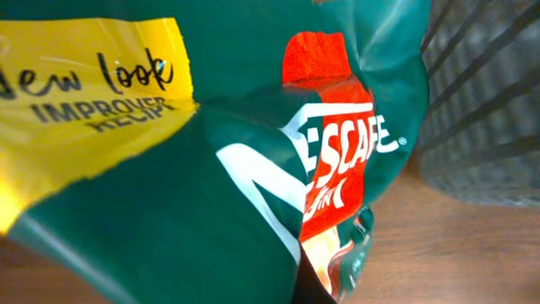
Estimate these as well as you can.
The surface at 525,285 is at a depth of 324 mm.
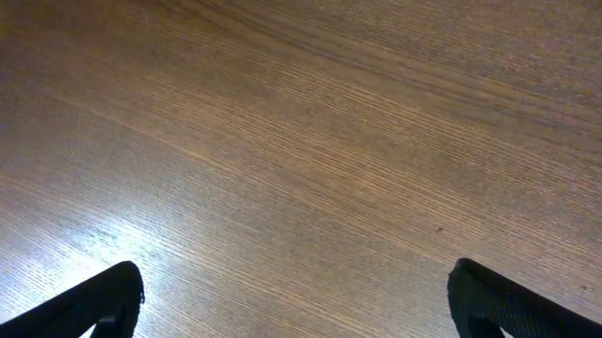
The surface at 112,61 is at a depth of 256 mm.
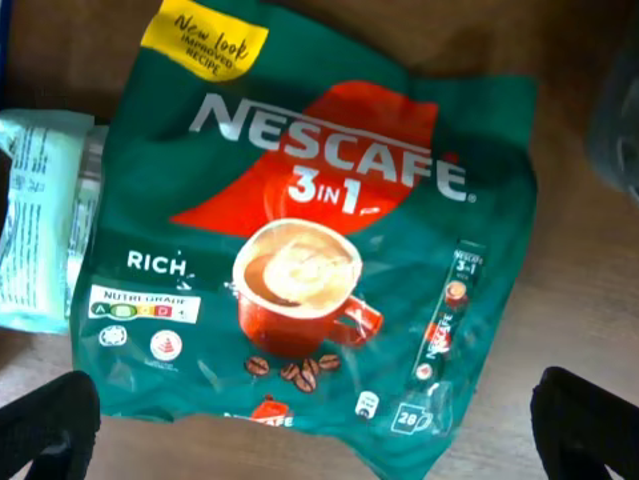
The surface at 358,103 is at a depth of 222 mm.
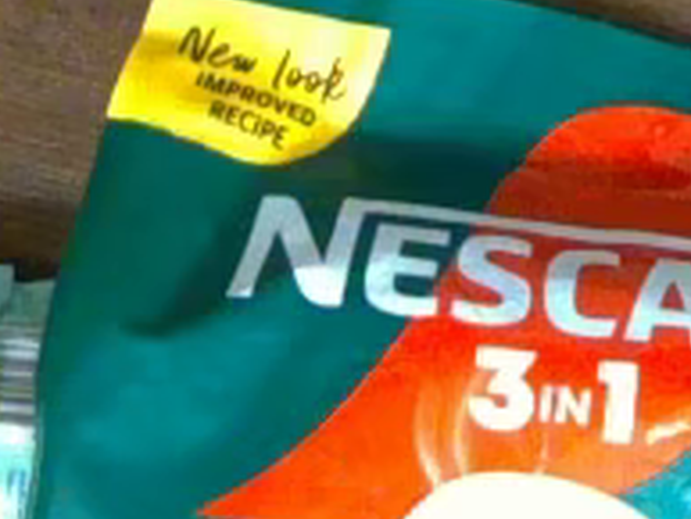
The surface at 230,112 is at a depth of 250 mm.
